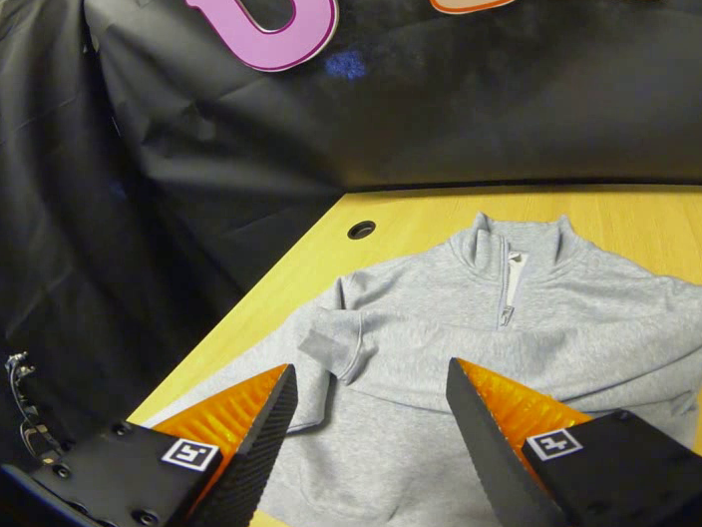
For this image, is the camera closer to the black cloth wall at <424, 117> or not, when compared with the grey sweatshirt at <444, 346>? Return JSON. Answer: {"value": false}
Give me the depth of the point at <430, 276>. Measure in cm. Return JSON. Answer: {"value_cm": 41.8}
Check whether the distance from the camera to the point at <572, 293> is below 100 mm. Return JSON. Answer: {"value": false}
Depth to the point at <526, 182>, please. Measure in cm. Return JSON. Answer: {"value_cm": 46.6}
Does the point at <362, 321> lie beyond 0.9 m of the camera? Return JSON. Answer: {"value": false}
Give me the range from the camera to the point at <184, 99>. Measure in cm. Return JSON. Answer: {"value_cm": 53.9}
